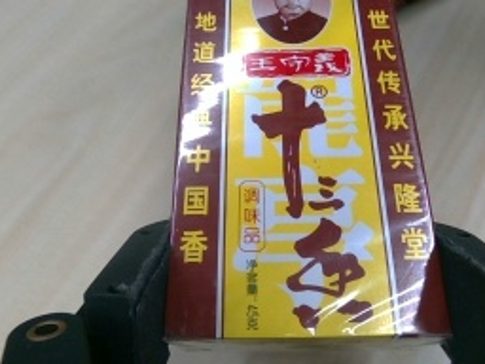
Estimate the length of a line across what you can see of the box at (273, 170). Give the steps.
True size ≈ 5.0 cm
Endpoints: (177, 170), (423, 170)
Apparent size = 423 - 177 = 246 px
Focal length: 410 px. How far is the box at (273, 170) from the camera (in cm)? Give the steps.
Depth = focal length · true size / apparent size = 410 · 5.0 / 246 = 8.3 cm
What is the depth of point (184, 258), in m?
0.080
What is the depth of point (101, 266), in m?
0.158
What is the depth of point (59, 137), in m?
0.187
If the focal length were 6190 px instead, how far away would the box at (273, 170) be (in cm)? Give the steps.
Depth = focal length · true size / apparent size = 6190 · 5.0 / 246 = 125.8 cm
